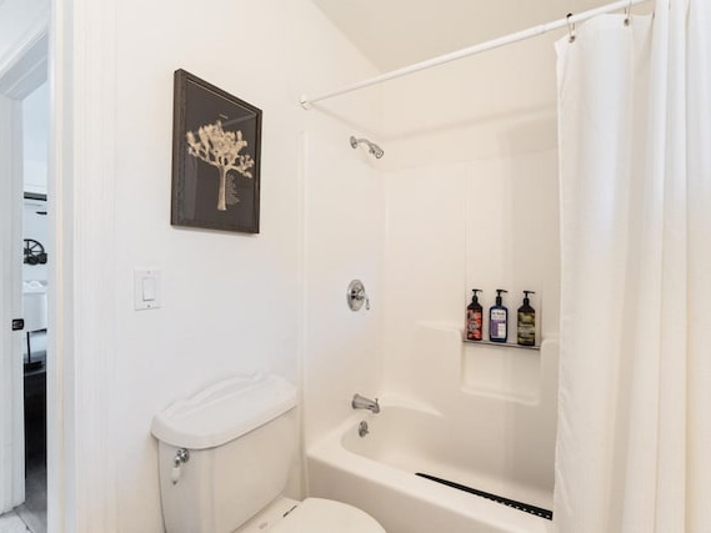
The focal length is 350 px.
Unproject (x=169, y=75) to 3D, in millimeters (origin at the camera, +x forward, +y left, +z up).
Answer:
(1020, 535, 551)

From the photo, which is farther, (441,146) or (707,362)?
(441,146)

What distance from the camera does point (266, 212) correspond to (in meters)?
1.35

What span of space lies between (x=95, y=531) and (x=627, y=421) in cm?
145

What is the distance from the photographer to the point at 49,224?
89cm

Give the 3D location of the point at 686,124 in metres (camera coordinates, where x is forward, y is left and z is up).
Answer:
(0.88, -0.86, 0.37)

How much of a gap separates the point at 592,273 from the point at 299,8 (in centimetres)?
154

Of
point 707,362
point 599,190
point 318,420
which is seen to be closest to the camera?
point 707,362

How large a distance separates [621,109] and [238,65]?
4.04ft

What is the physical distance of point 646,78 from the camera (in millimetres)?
988

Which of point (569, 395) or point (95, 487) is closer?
point (95, 487)

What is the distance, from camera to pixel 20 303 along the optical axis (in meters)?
1.69

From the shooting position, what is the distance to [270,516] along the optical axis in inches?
44.6

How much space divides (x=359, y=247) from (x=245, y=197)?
80cm

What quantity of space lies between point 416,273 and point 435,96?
1.03m

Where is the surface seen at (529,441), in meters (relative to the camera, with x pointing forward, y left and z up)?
(1.66, -0.84, -0.85)

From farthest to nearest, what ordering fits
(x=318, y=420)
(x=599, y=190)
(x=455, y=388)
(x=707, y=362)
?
(x=455, y=388) > (x=318, y=420) > (x=599, y=190) > (x=707, y=362)

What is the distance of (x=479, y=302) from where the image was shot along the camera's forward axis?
1873 millimetres

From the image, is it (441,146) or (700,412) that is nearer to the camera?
(700,412)

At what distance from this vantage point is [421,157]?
2.04 metres

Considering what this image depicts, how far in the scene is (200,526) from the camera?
3.04ft

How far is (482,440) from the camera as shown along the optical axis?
1.76 meters

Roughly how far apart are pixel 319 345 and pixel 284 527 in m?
0.69
